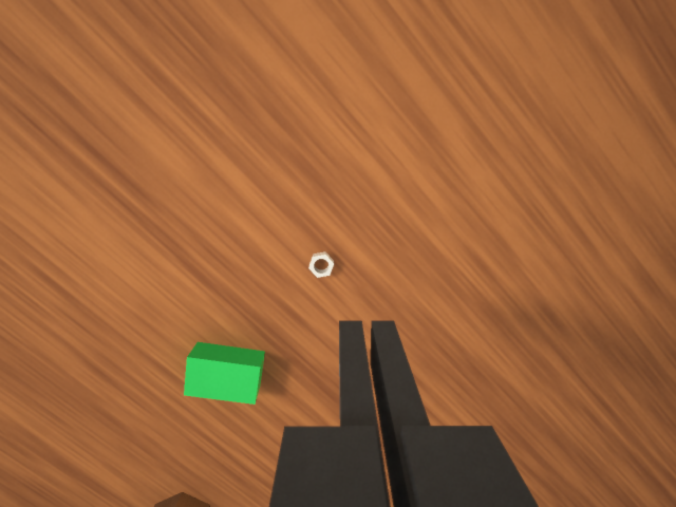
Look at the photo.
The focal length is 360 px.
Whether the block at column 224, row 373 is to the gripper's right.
no
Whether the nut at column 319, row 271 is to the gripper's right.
no
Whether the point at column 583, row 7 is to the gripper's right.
yes
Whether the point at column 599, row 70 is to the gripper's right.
yes
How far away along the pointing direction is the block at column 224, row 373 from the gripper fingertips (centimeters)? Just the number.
7.5
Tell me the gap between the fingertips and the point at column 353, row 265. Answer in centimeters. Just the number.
9.6
